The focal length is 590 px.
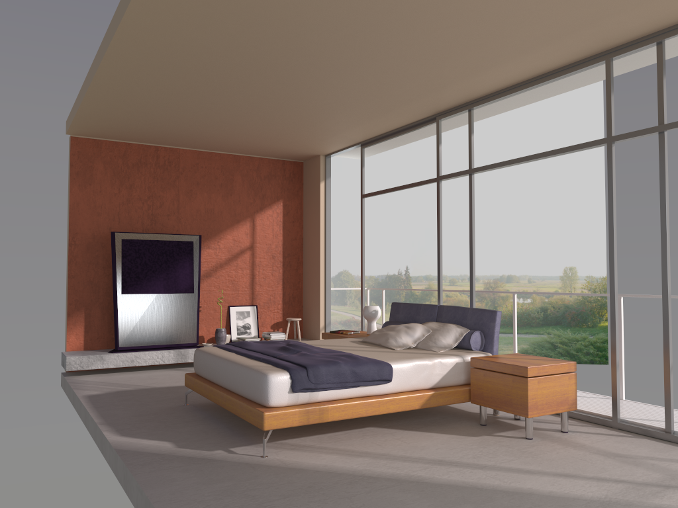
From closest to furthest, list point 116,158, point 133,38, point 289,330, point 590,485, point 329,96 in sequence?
1. point 590,485
2. point 133,38
3. point 329,96
4. point 116,158
5. point 289,330

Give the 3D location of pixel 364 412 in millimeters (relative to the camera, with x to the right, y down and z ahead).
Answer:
(194, 1209, 4477)

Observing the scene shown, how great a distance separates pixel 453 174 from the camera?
660 centimetres

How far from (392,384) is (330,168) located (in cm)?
511

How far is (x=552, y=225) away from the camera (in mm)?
24777

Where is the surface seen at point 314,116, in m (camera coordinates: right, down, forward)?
(-0.29, -1.63, 6.98)

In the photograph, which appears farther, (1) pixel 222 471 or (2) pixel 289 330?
(2) pixel 289 330

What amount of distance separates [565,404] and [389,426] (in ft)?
4.66

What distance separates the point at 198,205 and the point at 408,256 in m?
17.8

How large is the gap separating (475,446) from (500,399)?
524 mm

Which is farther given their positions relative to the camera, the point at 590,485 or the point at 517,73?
the point at 517,73

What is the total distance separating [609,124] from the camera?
4.92 m

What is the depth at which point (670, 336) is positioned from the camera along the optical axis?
4.49 metres

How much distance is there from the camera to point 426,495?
3341 millimetres

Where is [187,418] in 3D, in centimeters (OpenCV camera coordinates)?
(-134, 145, 519)

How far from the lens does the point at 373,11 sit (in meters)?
4.23

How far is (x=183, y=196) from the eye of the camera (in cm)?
861

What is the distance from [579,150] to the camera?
5.22 meters

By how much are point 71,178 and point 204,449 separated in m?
5.07

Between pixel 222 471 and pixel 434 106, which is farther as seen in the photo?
pixel 434 106

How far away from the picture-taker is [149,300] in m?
7.88

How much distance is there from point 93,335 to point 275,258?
2.89 meters

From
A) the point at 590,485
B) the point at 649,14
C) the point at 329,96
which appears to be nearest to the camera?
the point at 590,485
